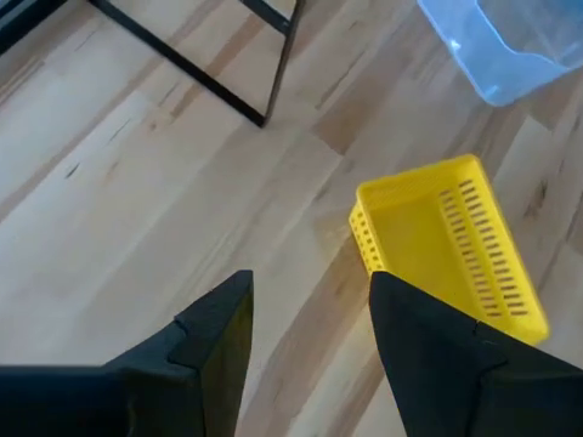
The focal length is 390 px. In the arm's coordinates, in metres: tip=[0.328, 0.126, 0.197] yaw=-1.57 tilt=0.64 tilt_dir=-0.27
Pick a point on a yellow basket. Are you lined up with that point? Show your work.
Yellow basket: at (454, 248)
Going straight down, the gripper lands at: (245, 315)
Error right in the picture ≈ 0.190 m
Error up in the picture ≈ 0.060 m
Picture right, in the arm's axes = (cos(yaw), sin(yaw)) = (cos(-1.57), sin(-1.57)) = (0.001, -1.000)
Picture up, in the arm's axes = (-sin(yaw), cos(yaw)) = (1.000, 0.001)
Move = error right × picture right + error up × picture up = 0.190 × (0.001, -1.000) + 0.060 × (1.000, 0.001) = (0.060, -0.190) m
Target = tip + move = (0.328, 0.126) + (0.060, -0.190) = (0.388, -0.064) m
Distance to move = √(0.060² + (-0.190)²) = 0.199 m
Lined up (within 0.02 m)? 0.199 ≥ 0.02, so no
